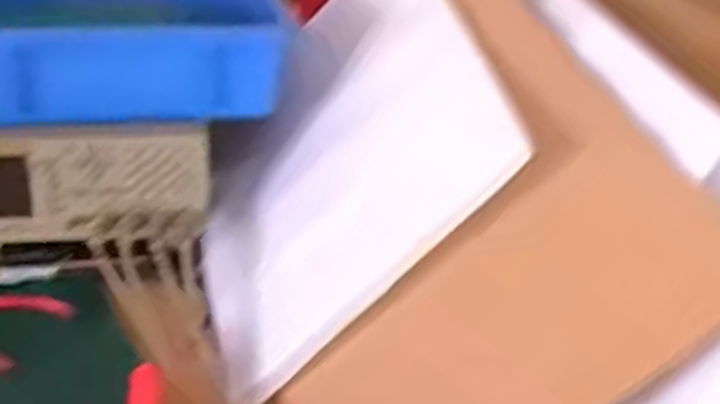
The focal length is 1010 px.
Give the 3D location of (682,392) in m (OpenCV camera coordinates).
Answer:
(0.162, 0.096, 0.528)

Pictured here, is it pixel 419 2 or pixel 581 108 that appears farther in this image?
pixel 419 2

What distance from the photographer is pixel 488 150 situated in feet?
2.02

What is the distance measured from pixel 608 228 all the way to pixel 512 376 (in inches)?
4.73

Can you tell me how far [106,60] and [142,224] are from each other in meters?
0.13

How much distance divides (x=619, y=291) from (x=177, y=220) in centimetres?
31.4

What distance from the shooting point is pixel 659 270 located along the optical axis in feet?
2.28

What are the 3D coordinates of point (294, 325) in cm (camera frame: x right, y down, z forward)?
(-4.5, 8.4, 68.1)

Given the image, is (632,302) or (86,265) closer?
(632,302)

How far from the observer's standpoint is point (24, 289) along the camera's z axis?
0.77 metres

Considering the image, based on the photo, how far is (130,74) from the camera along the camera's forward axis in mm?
758

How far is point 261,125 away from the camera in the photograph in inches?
31.75

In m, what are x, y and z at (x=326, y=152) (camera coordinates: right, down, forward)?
(-0.026, -0.038, 0.765)

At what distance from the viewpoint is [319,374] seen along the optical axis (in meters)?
0.66

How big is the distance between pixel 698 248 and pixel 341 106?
0.908 ft

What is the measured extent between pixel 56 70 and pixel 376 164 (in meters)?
0.25

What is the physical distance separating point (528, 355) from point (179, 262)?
0.26 meters

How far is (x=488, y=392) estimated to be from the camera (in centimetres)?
70.2

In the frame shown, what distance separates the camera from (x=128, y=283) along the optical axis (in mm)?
765

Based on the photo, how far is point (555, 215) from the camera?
0.67 m
